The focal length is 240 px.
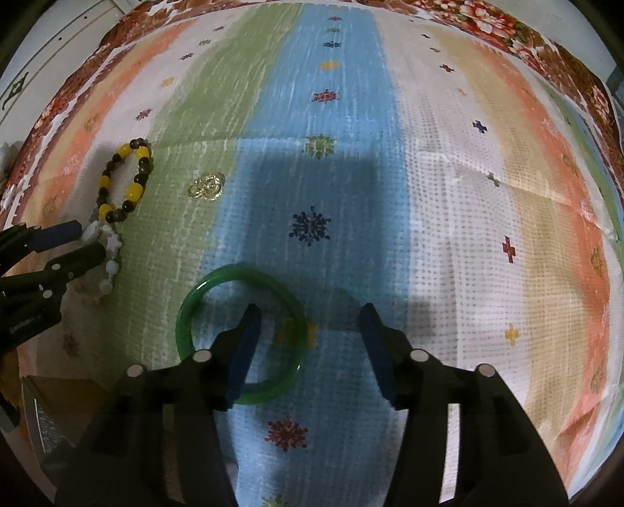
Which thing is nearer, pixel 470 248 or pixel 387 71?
pixel 470 248

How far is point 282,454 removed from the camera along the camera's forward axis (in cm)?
9.6

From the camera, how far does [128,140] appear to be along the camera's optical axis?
0.167m

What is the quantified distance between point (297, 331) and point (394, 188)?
102 mm

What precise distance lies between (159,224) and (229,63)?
201mm

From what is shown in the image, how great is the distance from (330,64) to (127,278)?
258 mm

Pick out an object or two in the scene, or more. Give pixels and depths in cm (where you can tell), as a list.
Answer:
- jade bangle (298, 319)
- striped cloth (449, 195): 13.9 cm

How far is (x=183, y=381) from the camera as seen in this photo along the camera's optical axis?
61mm

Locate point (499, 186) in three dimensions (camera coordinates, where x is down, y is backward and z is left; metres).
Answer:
(-0.053, -0.142, -0.149)

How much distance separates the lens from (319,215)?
137 millimetres

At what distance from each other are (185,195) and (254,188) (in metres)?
0.050

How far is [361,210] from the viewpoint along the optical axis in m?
0.138

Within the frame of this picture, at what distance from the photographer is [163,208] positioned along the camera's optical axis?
0.141 meters

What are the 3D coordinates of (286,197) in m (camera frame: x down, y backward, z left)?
(-0.033, -0.141, 0.015)

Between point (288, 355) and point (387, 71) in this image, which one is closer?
point (288, 355)

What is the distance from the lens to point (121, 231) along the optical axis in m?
0.138

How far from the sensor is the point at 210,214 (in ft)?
0.457

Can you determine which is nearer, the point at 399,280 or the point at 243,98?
the point at 399,280
